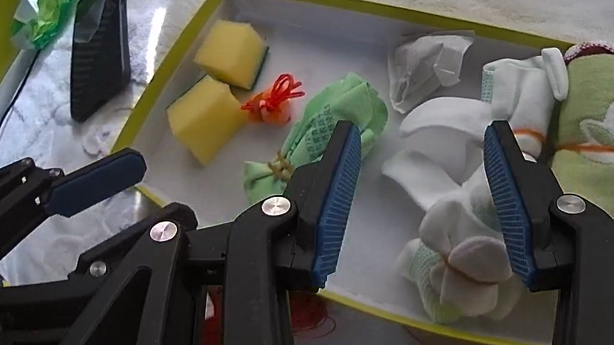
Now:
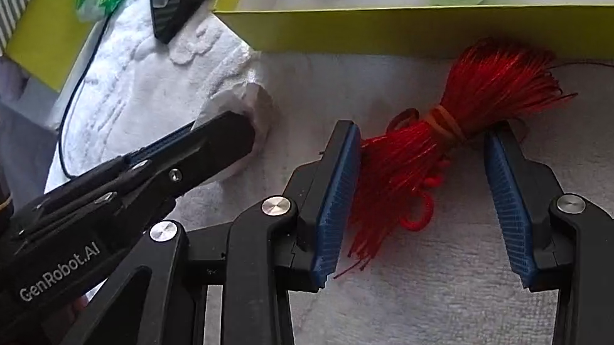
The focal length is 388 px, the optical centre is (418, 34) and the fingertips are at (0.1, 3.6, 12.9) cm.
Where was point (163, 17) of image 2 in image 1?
[81, 83]
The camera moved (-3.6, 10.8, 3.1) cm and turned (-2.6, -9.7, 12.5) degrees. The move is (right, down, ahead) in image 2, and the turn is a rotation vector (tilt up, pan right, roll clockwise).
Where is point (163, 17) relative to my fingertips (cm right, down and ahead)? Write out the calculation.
In image 1: (81, 83)
Lens distortion: too large to triangulate
Depth by eye ≈ 23.3 cm
Right of the camera ≈ -18.2 cm
Down from the camera ≈ -1.3 cm
Offset = (right, down, depth) − fingertips = (-18.2, -1.3, 23.3) − (0.1, 3.6, 12.9) = (-18.3, -4.9, 10.4) cm
Is that point where the fingertips would close? no
